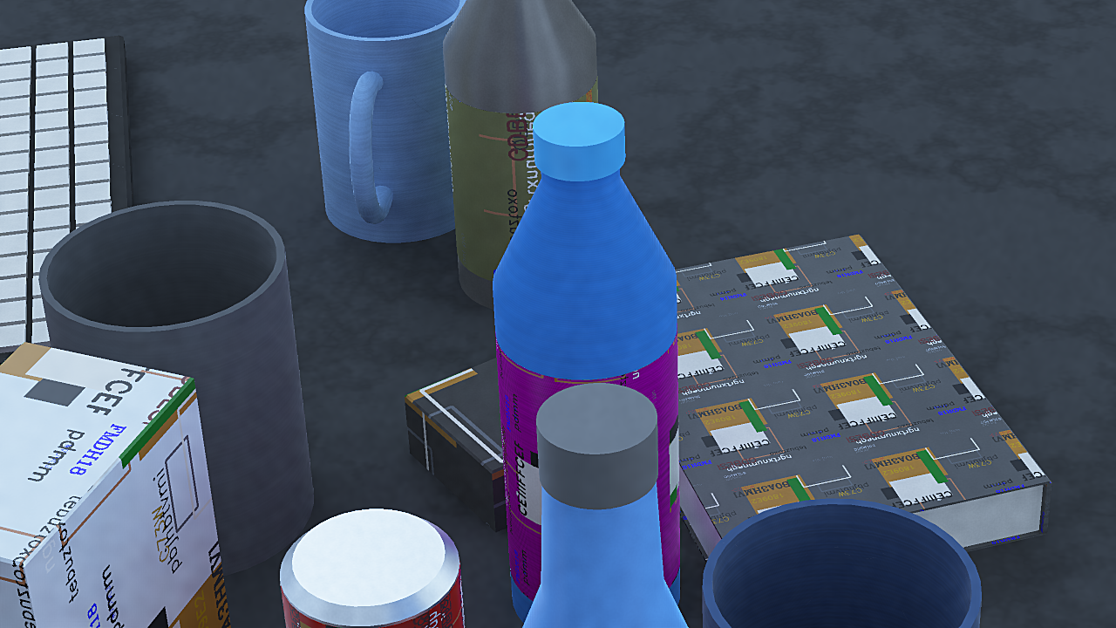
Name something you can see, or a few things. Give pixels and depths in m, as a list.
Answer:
- mug (218,351): 0.858 m

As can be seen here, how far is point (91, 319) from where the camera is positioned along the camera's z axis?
0.924 meters

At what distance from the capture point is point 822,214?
1.113m

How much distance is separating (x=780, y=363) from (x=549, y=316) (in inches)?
7.87

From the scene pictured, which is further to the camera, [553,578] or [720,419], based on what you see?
[720,419]

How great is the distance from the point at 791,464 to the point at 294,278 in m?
0.279

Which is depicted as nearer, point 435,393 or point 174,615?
point 174,615

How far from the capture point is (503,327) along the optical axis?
31.94 inches

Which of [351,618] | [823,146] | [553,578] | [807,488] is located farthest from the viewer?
[823,146]

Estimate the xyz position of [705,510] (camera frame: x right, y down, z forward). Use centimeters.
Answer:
(5.5, 7.3, 89.2)

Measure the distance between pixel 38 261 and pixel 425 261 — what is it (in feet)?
0.566

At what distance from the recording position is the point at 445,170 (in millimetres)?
1095

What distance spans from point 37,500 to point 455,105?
36.9cm

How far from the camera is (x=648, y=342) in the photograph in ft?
2.636

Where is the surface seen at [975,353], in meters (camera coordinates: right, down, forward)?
(0.176, 0.017, 1.014)

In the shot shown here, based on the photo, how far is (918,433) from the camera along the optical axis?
36.48 inches

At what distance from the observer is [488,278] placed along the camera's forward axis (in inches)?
41.27

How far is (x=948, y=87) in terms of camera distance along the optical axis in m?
1.210
